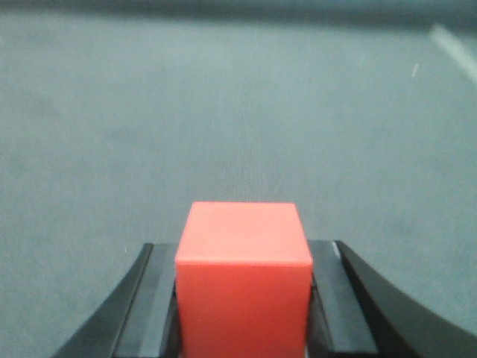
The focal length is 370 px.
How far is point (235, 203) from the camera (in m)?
0.12
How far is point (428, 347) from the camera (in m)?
0.06
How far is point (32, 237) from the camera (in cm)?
36.2
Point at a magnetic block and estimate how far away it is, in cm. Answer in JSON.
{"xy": [244, 261], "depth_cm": 8.7}
